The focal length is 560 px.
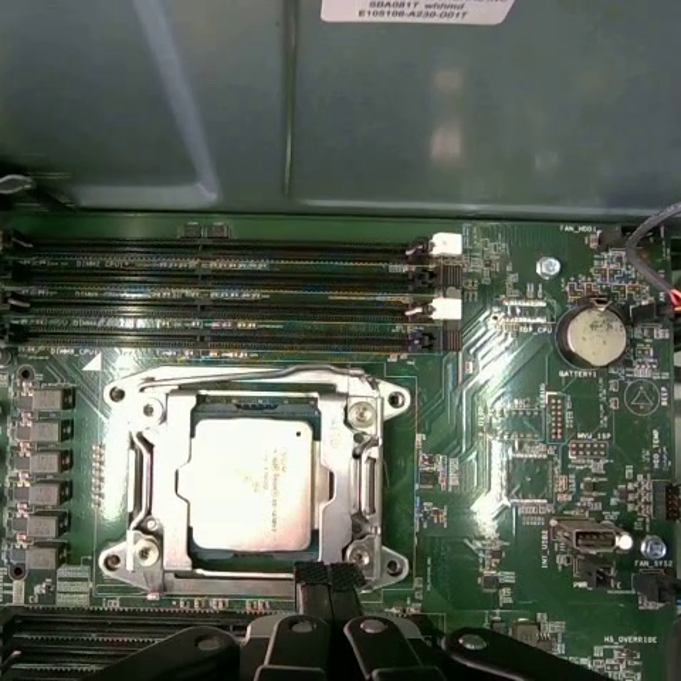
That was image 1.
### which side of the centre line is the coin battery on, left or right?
right

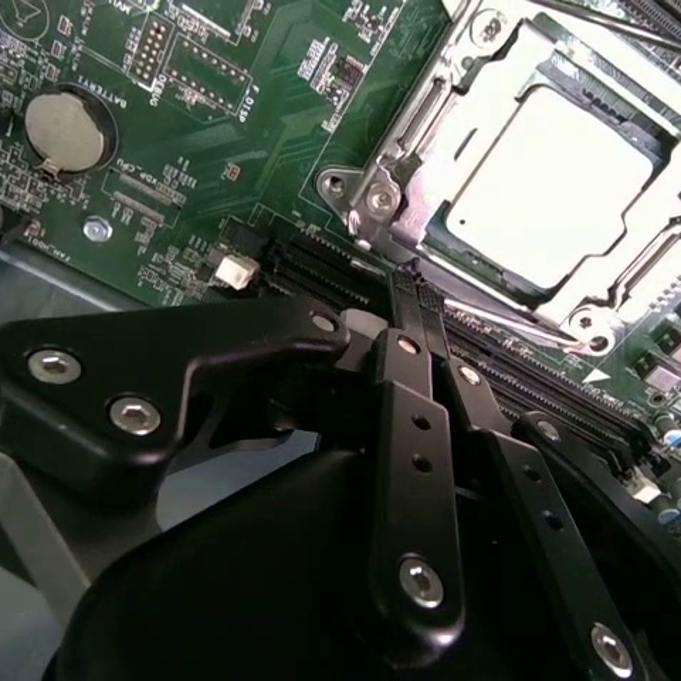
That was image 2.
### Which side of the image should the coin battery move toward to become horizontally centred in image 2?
right

